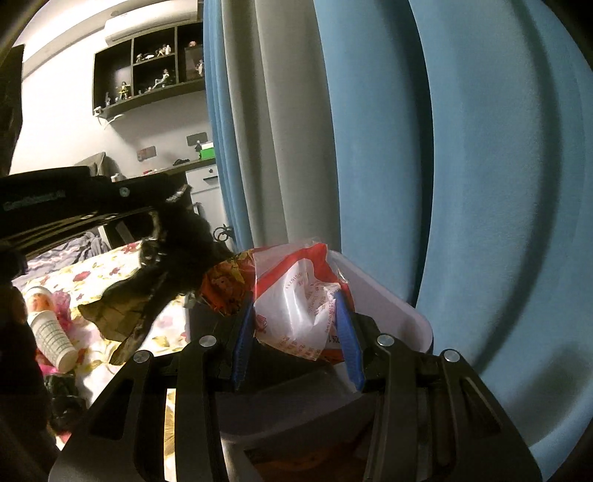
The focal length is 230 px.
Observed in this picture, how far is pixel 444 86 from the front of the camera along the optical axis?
11.6cm

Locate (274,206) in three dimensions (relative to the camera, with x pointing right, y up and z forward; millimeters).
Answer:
(-41, 70, 447)

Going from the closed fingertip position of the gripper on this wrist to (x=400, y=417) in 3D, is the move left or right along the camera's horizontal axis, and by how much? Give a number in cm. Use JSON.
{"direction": "right", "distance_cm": 2.6}

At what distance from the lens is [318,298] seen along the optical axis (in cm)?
11.9

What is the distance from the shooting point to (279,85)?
11.23 inches

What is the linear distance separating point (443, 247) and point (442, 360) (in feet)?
0.451

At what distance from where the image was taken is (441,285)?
0.571 feet

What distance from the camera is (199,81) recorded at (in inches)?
50.34

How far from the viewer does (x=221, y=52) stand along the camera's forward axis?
15.34 inches

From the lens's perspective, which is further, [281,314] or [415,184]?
[415,184]

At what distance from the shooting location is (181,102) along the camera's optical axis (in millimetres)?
1476

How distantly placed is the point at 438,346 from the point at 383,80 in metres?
0.255

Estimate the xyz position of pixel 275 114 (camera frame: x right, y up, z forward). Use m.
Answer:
(-0.030, 0.197, 0.313)

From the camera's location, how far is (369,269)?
0.934 feet

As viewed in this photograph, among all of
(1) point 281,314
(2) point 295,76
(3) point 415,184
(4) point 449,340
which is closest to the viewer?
(1) point 281,314

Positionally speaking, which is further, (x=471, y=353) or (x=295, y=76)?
(x=295, y=76)

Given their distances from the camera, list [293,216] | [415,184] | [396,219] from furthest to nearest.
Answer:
[293,216] > [396,219] > [415,184]

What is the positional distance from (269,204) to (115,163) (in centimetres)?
185.4

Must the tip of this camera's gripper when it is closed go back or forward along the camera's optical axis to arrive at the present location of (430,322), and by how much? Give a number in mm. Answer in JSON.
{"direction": "forward", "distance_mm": 61}

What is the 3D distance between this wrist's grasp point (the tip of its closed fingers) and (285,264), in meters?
0.025

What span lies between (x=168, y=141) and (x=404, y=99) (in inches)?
76.87

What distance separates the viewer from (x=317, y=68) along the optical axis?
0.252m

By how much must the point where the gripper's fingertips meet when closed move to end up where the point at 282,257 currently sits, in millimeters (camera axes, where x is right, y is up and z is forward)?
(-9, 27, 9)

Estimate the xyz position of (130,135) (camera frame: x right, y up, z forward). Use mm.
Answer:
(-1376, 895, 1387)

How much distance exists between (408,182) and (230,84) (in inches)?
14.99

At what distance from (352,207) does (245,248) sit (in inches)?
16.38

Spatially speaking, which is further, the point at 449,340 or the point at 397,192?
the point at 397,192
